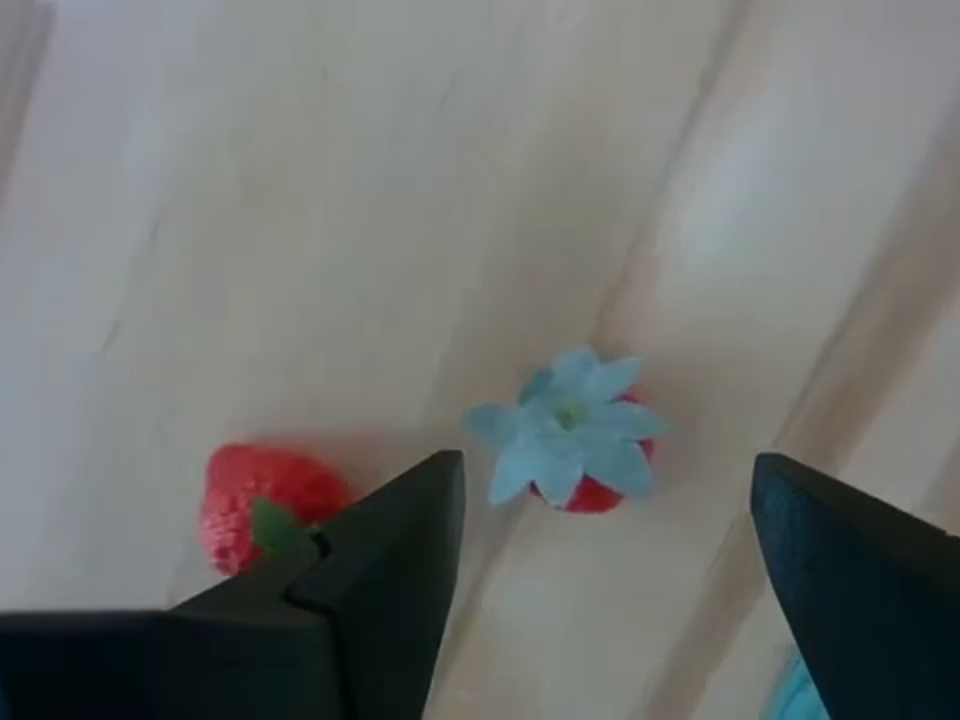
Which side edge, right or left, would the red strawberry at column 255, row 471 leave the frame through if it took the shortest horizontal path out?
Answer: Left
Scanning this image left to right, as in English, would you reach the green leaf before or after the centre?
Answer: Before
